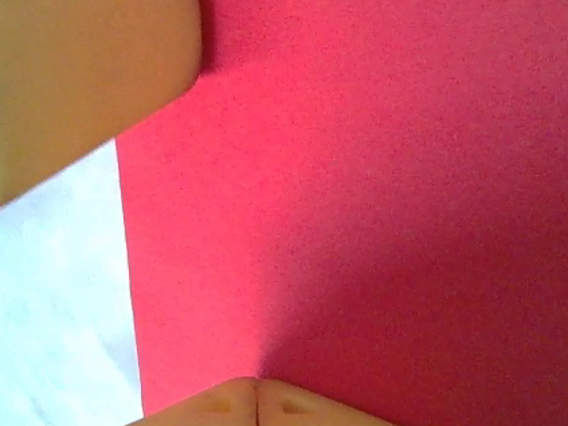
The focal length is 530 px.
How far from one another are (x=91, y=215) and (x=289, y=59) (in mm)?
65

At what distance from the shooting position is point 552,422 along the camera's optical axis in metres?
0.064

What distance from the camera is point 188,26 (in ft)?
0.241

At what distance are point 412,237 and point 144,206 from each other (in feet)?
0.181

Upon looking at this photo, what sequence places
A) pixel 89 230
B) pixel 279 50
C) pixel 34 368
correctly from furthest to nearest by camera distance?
1. pixel 34 368
2. pixel 89 230
3. pixel 279 50

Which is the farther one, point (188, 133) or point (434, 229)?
point (188, 133)

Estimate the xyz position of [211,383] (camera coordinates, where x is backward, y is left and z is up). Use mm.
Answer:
(-102, 14, -33)

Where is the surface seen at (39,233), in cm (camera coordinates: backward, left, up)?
(-13.5, 6.4, -0.5)

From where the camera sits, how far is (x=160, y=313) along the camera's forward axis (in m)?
0.107

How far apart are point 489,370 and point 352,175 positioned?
1.18 inches

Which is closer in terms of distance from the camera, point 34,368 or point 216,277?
point 216,277

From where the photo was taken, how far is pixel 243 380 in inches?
3.48

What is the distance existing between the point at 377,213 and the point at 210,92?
0.034m

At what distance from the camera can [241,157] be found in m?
0.085

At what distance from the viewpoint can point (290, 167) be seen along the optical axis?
0.259 feet

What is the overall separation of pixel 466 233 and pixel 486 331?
0.041 ft

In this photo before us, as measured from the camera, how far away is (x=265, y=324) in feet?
0.293

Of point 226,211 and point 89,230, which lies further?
point 89,230

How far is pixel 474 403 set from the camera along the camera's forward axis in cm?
6.9

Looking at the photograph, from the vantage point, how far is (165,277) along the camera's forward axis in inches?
4.07

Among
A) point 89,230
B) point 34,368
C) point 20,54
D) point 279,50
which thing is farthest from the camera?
point 34,368

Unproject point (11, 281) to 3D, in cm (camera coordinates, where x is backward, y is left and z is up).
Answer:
(-15.3, 8.2, -2.1)

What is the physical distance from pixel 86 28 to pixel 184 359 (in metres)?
0.068
